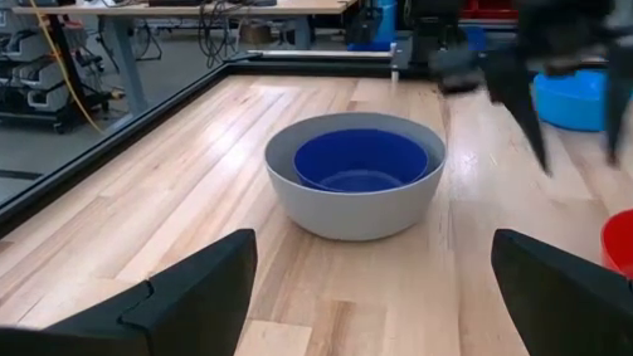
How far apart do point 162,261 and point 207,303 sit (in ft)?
0.92

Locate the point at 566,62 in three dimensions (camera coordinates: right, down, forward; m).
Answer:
(0.178, -0.082, 0.278)

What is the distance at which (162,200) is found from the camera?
409 mm

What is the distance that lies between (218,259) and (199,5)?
7.153 ft

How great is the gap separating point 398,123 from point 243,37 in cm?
291.4

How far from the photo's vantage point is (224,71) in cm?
75.8

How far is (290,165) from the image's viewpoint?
1.233 ft

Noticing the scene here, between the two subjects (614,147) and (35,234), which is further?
(35,234)

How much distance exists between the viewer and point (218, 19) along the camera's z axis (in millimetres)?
2033

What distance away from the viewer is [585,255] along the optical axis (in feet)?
1.01

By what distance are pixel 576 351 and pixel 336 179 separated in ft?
1.08

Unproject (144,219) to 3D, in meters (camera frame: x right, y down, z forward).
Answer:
(-0.158, 0.038, 0.383)

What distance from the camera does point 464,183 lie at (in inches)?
16.11

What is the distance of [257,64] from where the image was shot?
0.77m

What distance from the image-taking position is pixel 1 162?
7.079ft

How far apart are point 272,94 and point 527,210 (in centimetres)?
43.2

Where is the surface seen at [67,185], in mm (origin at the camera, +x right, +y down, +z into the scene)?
(-258, 8, 435)

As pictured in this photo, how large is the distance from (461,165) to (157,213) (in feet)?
1.03

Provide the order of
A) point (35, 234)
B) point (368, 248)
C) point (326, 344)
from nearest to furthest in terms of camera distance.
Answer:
point (326, 344) → point (368, 248) → point (35, 234)

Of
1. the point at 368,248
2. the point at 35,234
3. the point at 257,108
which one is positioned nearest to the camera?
the point at 368,248

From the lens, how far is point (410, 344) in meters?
0.25

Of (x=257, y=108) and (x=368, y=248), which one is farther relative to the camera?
(x=257, y=108)

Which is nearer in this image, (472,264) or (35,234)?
(472,264)
